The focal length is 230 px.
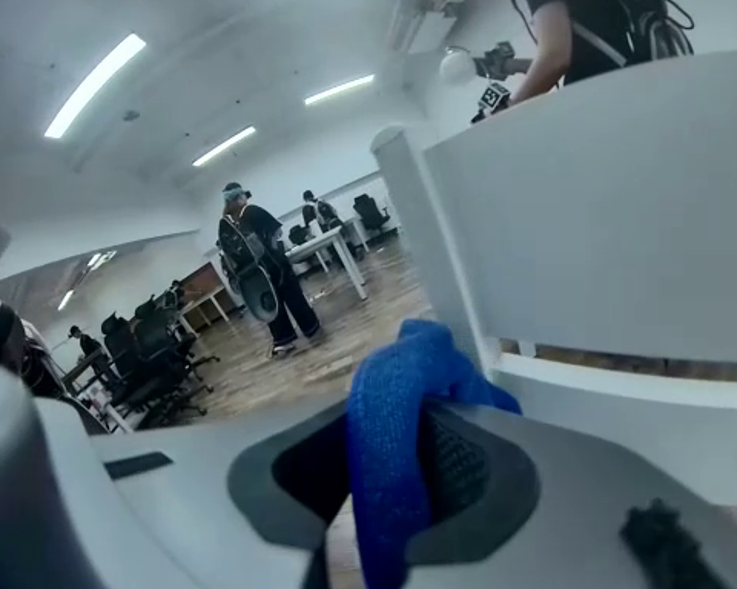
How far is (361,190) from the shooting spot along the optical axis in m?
4.79

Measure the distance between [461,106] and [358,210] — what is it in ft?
9.51

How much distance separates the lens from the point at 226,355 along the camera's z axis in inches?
109.62

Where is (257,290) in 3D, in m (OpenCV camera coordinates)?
(-1.007, -0.026, 2.013)

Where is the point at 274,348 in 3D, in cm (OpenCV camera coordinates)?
(-94.1, 54.6, 223.4)

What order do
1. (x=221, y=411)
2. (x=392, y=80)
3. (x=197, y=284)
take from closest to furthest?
(x=221, y=411), (x=392, y=80), (x=197, y=284)

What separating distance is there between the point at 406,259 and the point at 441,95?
3.34m

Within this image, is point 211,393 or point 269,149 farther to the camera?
point 269,149

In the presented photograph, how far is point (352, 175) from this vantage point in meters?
4.64

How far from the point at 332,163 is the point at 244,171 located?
1919mm

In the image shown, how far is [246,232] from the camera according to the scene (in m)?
1.88

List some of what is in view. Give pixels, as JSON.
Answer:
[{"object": "blue cloth", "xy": [393, 453]}]

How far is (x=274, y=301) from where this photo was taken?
2.01 metres

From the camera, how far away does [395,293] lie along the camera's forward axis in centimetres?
220.1

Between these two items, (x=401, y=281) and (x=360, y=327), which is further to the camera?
(x=401, y=281)

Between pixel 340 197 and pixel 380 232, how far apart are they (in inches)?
46.58

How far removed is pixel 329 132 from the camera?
4.23 meters

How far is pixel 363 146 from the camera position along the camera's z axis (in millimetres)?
4409
